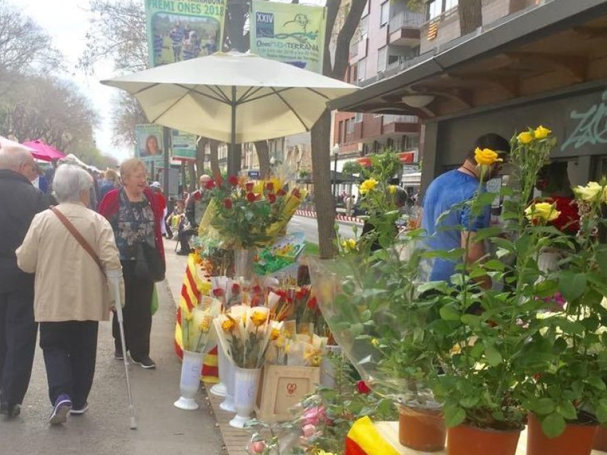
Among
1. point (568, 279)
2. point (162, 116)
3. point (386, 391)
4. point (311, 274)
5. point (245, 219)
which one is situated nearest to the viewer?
point (568, 279)

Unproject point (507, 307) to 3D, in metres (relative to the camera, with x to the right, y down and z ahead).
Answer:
(0.48, 0.19, 1.48)

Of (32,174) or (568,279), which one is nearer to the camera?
(568,279)

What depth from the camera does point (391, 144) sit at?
37.8m

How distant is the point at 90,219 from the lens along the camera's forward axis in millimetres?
3971

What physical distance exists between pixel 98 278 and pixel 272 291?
1398 millimetres

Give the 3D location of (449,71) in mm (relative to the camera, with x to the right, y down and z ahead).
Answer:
(1329, -1429, 5680)

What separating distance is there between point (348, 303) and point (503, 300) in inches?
23.0

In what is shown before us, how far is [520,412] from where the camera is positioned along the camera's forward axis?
157cm

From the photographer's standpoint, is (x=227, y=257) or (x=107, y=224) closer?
(x=107, y=224)

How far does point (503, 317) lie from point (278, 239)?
14.0 feet

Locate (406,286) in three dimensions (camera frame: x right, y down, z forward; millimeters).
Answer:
(275, 157, 1655)

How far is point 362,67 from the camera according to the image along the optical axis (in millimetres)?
41750

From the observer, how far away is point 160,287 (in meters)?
9.99

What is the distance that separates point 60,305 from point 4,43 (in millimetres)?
29571

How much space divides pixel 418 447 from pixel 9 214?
3.46 m

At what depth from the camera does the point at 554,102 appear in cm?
628

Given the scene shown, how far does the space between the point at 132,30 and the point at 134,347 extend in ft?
53.0

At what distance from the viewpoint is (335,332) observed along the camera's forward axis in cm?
211

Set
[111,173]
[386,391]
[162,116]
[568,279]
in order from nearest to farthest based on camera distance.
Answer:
[568,279]
[386,391]
[162,116]
[111,173]

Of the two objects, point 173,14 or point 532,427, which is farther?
point 173,14

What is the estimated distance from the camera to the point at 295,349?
421 cm

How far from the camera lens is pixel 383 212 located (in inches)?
72.8
